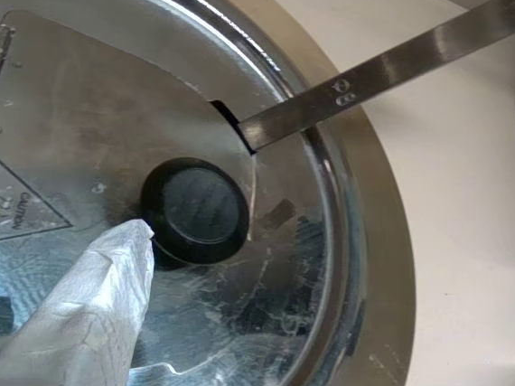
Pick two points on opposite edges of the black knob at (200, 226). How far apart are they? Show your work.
True span: about 4.2 cm
Endpoints: (171, 159), (216, 263)
Span in pixels = sqrt((216 - 171)^2 + (263 - 159)^2) = 113 px
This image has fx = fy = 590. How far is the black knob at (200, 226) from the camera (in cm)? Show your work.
Depth = focal length * true span / span in pixels = 590 * 4.2 / 113 = 21.9 cm
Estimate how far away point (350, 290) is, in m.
0.25
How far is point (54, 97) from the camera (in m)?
0.21
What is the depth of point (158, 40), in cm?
24.2
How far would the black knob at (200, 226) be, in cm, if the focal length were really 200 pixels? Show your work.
Depth = focal length * true span / span in pixels = 200 * 4.2 / 113 = 7.4 cm
